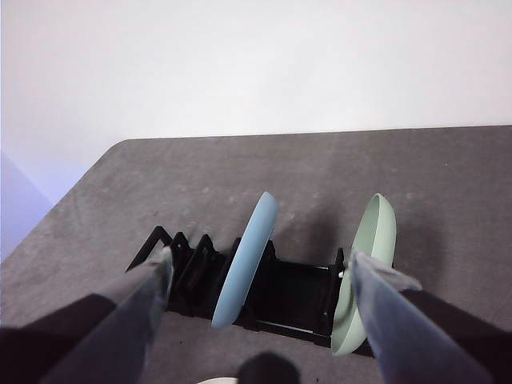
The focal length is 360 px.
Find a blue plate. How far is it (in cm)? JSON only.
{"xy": [244, 259], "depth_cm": 41.2}
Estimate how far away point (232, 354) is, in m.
0.516
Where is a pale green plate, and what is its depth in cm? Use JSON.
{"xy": [385, 234], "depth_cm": 36.9}
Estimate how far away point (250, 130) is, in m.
0.922
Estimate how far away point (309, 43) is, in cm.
70.9
